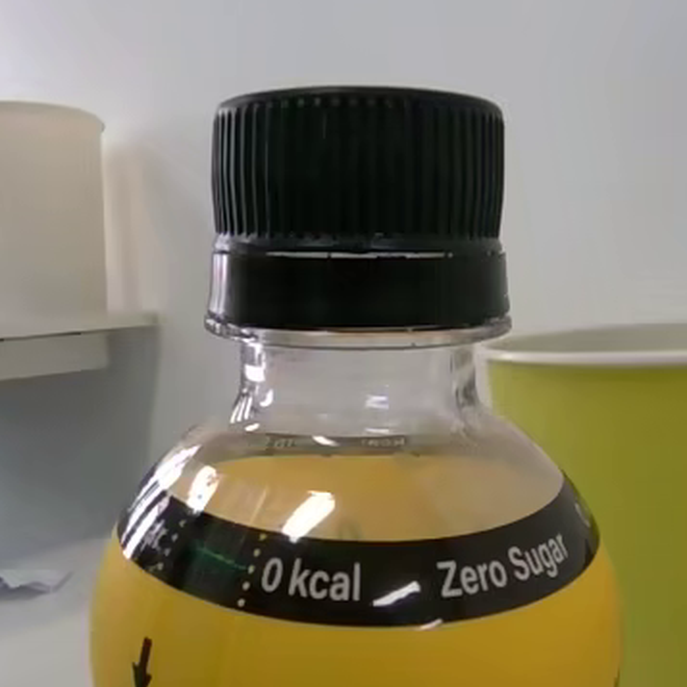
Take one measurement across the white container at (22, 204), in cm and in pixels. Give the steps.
Real span ≈ 23.7 cm
Edges: (9, 102), (14, 321)
Span in the image = √((14 - 9)² + (321 - 102)²) = 219 px
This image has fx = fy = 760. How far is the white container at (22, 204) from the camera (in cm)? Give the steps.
Depth = focal length · real span / span in the image = 760 · 23.7 / 219 = 82.2 cm
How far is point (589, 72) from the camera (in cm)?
46.0
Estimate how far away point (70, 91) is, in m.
0.89
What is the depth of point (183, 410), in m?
0.92
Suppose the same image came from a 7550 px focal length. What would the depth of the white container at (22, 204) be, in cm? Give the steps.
Depth = focal length · real span / span in the image = 7550 · 23.7 / 219 = 817.1 cm
